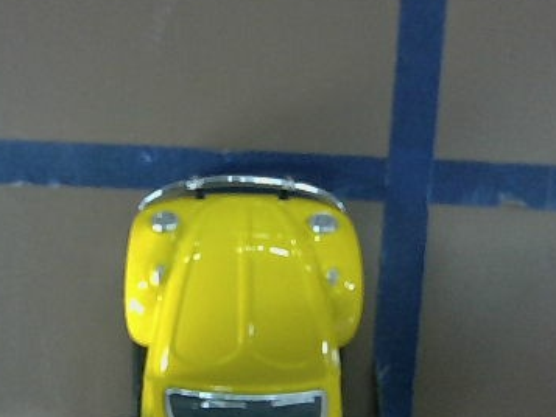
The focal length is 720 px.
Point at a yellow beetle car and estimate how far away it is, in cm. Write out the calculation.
Pixel: (245, 282)
Edges: (144, 374), (340, 374)
Apparent span = 340 − 144 = 196 px
True span ≈ 3.6 cm
Distance = focal length × true span ÷ apparent span = 720 × 3.6 ÷ 196 = 13.2 cm
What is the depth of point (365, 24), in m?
0.155
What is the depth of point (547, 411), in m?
0.166
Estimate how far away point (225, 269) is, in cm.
13.4
